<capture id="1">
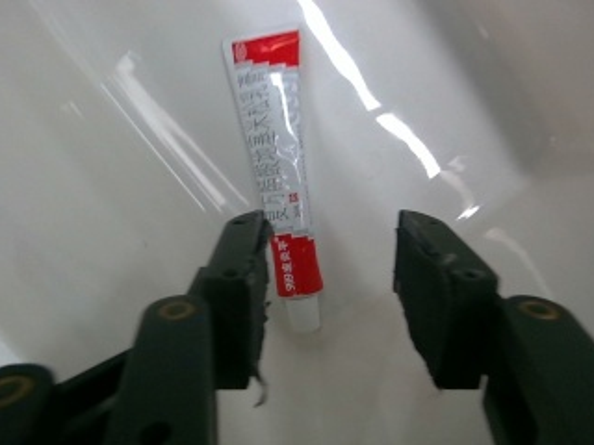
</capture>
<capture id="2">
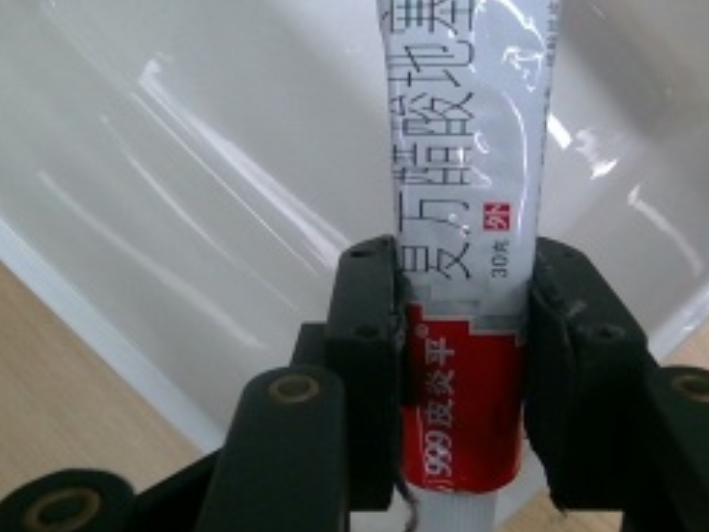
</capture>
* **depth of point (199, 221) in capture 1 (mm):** 193
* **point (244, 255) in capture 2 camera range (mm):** 259
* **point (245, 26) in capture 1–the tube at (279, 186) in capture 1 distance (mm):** 72
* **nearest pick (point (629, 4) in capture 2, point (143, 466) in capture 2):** point (629, 4) in capture 2
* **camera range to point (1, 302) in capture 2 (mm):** 278
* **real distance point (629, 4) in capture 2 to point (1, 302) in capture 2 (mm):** 279
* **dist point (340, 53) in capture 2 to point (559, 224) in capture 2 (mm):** 108
